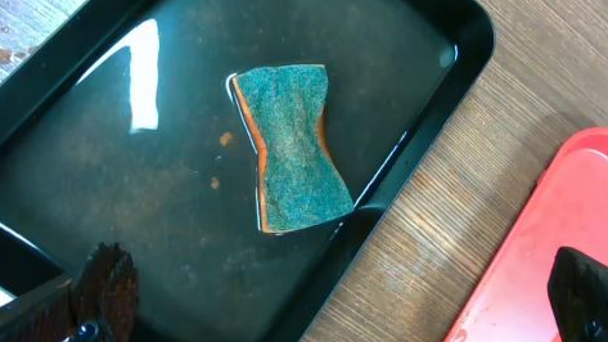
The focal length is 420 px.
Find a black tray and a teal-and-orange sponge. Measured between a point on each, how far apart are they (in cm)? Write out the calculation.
Black tray: at (48, 187), depth ~ 21.8 cm
Teal-and-orange sponge: at (295, 148), depth ~ 22.6 cm
Gap across the image ~ 13.1 cm
Depth gap = 22.6 - 21.8 = 0.8 cm
Total distance = sqrt(gap across the image**2 + depth gap**2) = sqrt(13.1**2 + 0.8**2) = 13.1 cm
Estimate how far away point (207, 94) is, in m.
0.25
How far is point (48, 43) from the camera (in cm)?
19.9
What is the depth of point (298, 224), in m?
0.22
